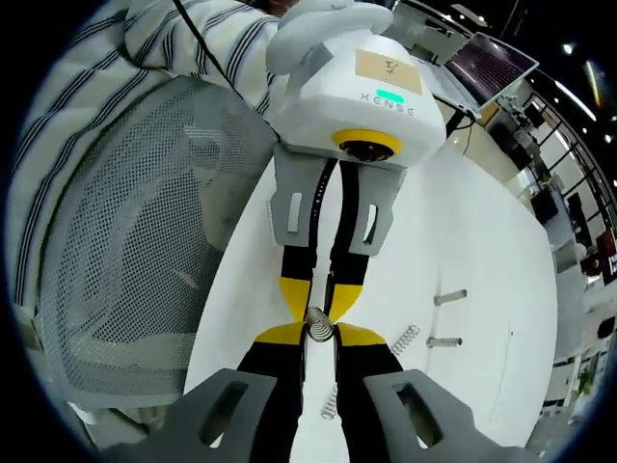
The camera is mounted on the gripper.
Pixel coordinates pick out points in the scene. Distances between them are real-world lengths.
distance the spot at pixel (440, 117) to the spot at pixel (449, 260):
31 cm
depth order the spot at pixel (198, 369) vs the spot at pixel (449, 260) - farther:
the spot at pixel (449, 260)
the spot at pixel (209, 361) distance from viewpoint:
17 cm
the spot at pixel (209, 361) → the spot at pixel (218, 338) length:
3 cm
